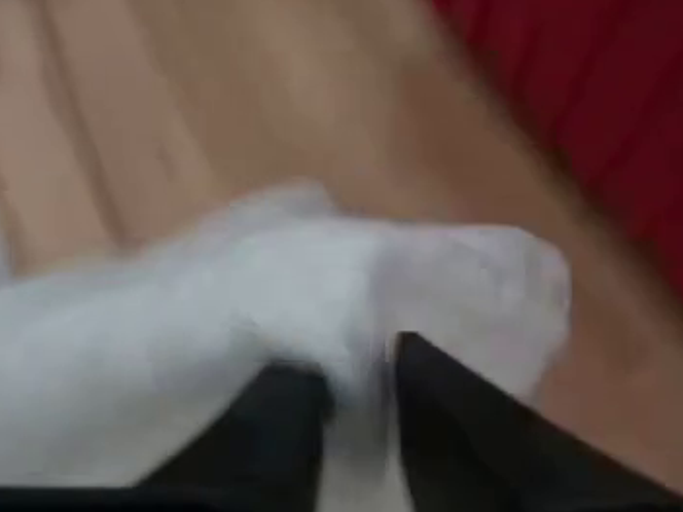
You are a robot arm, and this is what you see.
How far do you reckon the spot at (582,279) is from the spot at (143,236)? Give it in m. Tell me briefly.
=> roughly 0.235m
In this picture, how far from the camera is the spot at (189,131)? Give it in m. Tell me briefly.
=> Close to 0.375m.
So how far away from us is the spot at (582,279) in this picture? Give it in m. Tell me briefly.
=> Estimated at 0.339m.
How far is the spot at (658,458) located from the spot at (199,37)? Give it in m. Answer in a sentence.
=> That's roughly 0.351m.
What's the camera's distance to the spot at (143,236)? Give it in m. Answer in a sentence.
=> Its depth is about 0.344m.
